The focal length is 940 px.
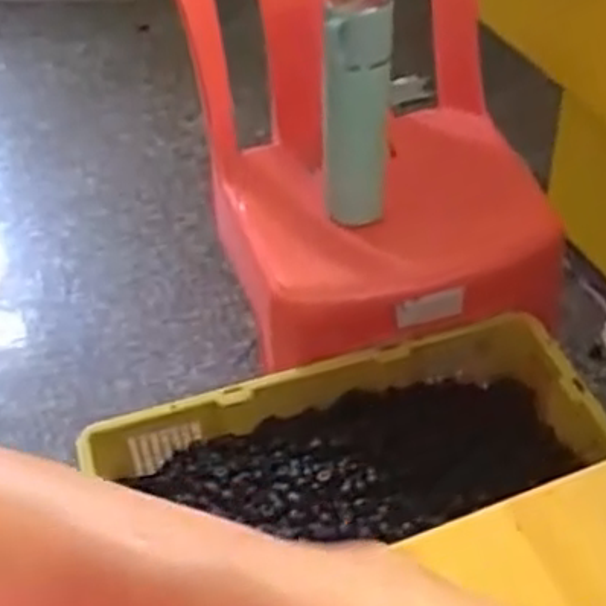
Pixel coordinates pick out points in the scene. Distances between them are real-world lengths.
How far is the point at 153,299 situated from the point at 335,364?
51.1cm

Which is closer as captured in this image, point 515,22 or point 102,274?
point 515,22

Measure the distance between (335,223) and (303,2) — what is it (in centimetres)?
36.4

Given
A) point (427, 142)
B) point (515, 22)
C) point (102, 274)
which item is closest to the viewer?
point (427, 142)

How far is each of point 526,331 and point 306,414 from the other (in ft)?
0.782

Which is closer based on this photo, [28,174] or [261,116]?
[28,174]

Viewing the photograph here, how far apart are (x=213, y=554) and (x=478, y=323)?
2.352 ft

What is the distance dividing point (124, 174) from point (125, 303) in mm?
309

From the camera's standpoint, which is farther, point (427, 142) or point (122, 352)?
point (122, 352)

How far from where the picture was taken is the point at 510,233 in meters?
0.953

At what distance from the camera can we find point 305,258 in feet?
3.225

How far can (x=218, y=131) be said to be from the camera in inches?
41.33

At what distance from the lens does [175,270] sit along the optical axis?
4.612 feet

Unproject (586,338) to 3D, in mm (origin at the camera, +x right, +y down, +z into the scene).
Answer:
(377, 48, 1248)

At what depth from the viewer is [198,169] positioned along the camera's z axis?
1553mm

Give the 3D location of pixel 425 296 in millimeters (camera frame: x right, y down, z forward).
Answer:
(121, -7, 924)

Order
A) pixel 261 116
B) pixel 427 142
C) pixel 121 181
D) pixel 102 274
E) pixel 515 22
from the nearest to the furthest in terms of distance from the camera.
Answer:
pixel 427 142
pixel 515 22
pixel 102 274
pixel 121 181
pixel 261 116

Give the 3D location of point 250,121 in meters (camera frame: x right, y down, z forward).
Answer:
(-0.100, -0.344, 1.780)

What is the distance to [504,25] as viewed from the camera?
4.026 ft

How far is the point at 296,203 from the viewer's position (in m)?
1.025

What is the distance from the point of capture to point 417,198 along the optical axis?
1028 mm

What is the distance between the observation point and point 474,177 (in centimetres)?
101.2

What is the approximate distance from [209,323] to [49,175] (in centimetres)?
49.6
